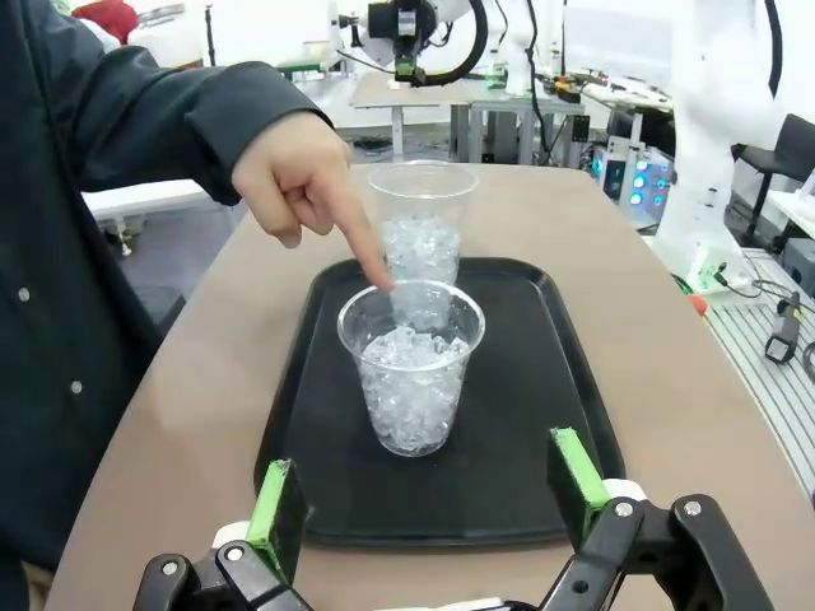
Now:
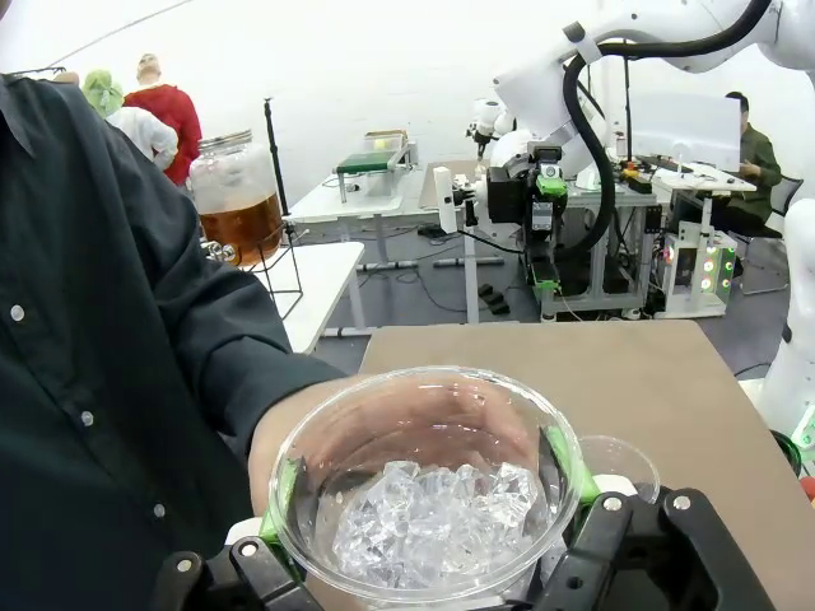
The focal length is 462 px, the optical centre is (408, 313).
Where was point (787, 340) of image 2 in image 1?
[674, 182]
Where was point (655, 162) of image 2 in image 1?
[587, 78]
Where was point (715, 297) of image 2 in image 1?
[644, 212]
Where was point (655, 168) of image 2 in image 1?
[586, 83]
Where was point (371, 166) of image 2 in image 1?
[305, 66]
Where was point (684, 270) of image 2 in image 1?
[613, 183]
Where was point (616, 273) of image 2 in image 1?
hidden
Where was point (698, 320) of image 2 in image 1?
hidden
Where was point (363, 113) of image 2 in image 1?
[304, 27]
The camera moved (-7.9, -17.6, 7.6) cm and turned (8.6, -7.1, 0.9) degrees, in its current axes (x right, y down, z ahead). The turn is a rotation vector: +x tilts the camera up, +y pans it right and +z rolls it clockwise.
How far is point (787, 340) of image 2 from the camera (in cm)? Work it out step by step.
Match in image 1: (674, 182)
Lens distortion: too large to triangulate
Depth ≈ 56.6 cm
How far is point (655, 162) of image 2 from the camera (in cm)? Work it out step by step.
Match in image 1: (587, 78)
Lens distortion: too large to triangulate
Depth ≈ 228.0 cm
